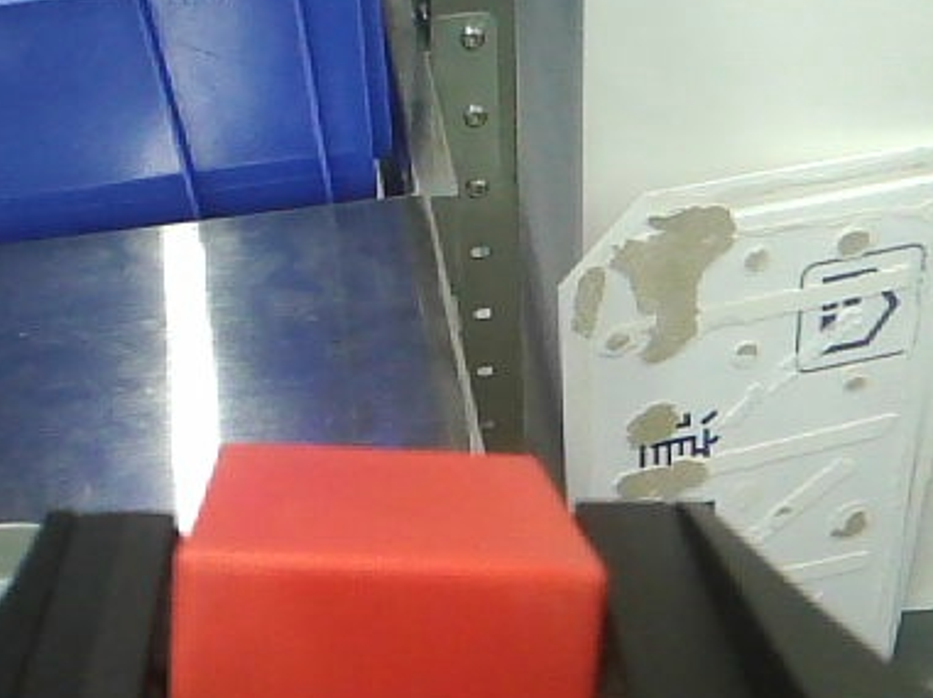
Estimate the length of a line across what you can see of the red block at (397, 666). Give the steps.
True size ~ 3.4 cm
Endpoints: (170, 666), (598, 666)
Size in the image = 598 - 170 = 428 px
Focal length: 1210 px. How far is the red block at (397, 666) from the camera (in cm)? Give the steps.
Depth = focal length * true size / size in the image = 1210 * 3.4 / 428 = 9.6 cm
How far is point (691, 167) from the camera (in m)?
0.830
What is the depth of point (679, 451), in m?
0.973
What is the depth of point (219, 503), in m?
0.097
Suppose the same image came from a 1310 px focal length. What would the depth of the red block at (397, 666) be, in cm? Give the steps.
Depth = focal length * true size / size in the image = 1310 * 3.4 / 428 = 10.4 cm
